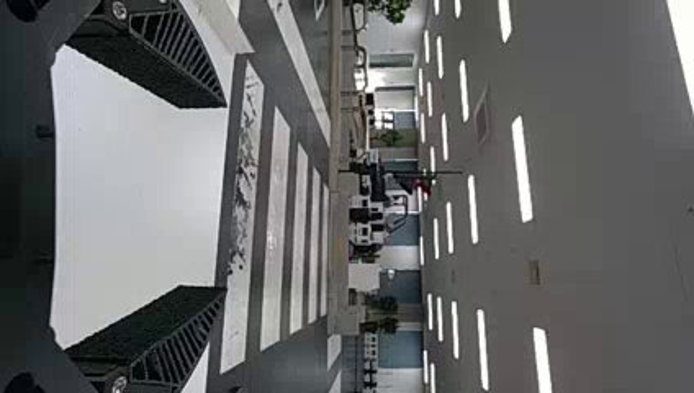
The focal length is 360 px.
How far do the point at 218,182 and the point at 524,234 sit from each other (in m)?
4.230

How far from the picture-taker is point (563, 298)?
128.04 inches

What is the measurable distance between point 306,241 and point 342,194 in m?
2.527

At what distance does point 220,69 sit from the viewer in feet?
2.192

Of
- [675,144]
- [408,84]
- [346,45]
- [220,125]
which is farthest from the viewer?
[408,84]

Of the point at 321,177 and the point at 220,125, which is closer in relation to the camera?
the point at 220,125

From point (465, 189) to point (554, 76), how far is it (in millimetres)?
3865

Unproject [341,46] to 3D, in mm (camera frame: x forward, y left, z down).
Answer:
(7654, 245, -3204)

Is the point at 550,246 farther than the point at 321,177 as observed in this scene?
No

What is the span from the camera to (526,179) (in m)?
4.123

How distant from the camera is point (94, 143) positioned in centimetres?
37.2

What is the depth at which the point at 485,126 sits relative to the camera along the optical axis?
18.744 ft

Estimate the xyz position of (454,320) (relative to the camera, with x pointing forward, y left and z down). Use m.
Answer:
(8.278, -2.372, 2.925)

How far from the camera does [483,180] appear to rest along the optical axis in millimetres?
5920

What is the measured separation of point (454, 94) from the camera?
8120 millimetres

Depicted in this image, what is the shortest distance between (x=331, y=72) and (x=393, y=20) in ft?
7.658

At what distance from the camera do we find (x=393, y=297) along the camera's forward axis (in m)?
13.942

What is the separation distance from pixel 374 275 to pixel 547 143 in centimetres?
611.8

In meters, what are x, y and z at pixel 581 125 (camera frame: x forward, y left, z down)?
(2.961, -1.924, -0.586)

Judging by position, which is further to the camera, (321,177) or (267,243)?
(321,177)

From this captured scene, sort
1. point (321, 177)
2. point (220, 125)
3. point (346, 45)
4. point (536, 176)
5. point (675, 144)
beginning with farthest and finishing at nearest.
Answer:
point (346, 45)
point (321, 177)
point (536, 176)
point (675, 144)
point (220, 125)

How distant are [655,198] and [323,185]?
4560mm

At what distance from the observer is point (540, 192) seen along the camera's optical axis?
374.5 centimetres
